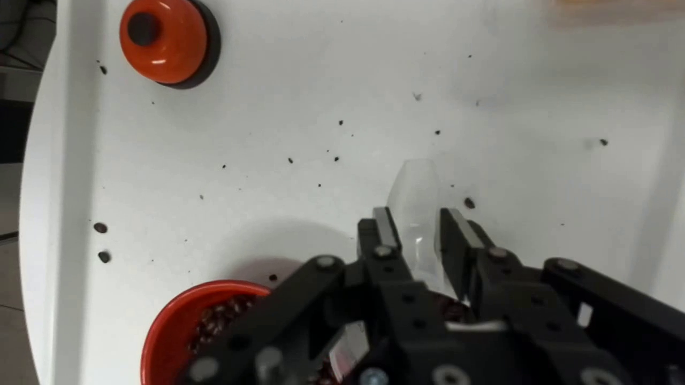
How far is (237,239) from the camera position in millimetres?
316

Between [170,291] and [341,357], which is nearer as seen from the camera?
[341,357]

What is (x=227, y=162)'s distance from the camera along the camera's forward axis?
1.017 feet

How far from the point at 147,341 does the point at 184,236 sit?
86 millimetres

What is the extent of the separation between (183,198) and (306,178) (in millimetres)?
109

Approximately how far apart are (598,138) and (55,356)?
1.529 ft

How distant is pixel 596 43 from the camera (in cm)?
24.3

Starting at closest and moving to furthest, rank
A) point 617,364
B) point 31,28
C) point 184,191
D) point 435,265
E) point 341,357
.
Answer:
point 617,364 → point 435,265 → point 341,357 → point 184,191 → point 31,28

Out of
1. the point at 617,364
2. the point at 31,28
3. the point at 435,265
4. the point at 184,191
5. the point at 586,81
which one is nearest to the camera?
the point at 617,364

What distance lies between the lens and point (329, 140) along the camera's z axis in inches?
11.36

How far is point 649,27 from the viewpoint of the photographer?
236 millimetres

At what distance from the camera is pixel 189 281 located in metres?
0.332

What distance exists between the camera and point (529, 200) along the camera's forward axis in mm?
261

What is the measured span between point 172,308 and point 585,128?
0.967 feet

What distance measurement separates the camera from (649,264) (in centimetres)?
24.4

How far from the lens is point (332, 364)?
296mm

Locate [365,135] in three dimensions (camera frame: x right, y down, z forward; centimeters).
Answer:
(1.7, -4.1, 28.2)

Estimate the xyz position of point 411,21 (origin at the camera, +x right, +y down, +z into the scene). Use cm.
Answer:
(4.7, -11.6, 26.7)

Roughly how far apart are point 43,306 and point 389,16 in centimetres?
41.2

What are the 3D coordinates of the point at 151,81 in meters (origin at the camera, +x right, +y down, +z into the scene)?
(-0.154, -0.090, 0.316)

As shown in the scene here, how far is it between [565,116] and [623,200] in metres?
0.064

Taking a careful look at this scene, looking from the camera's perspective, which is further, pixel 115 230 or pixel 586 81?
pixel 115 230

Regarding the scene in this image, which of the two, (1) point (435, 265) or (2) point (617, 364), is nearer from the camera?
(2) point (617, 364)
